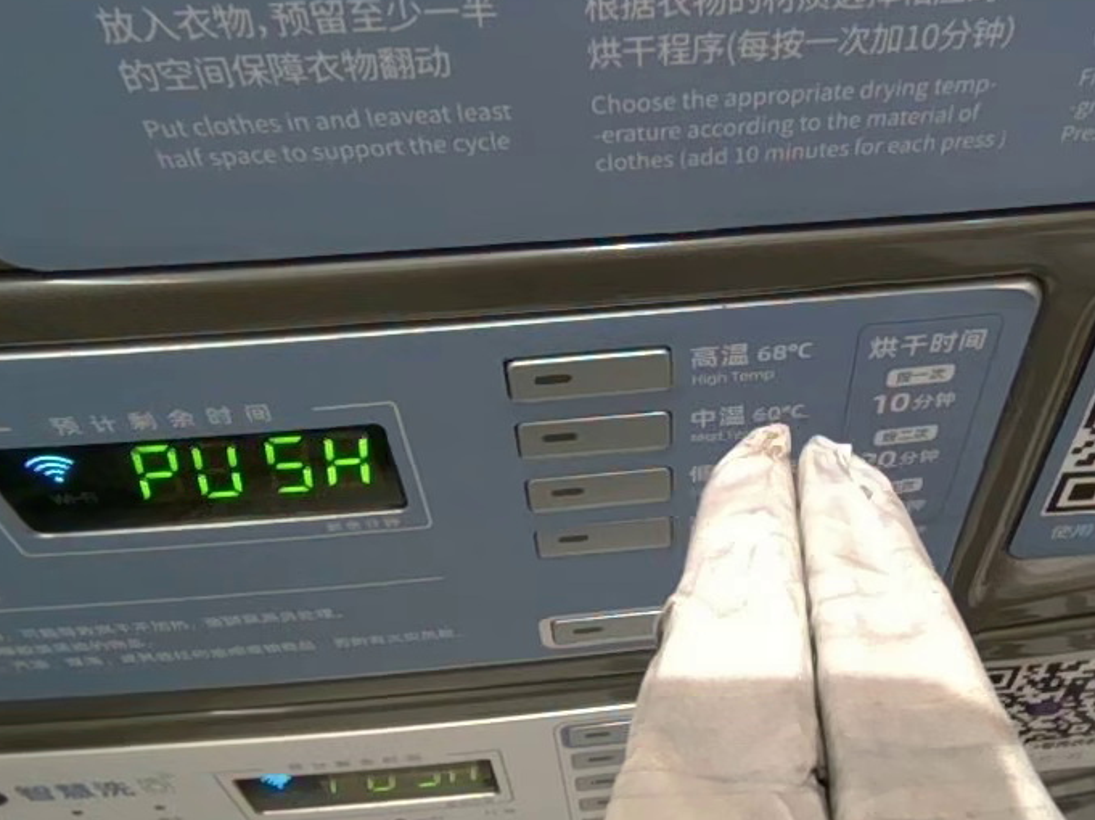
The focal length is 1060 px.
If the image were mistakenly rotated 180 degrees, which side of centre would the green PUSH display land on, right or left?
right
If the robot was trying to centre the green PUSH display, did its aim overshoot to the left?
no
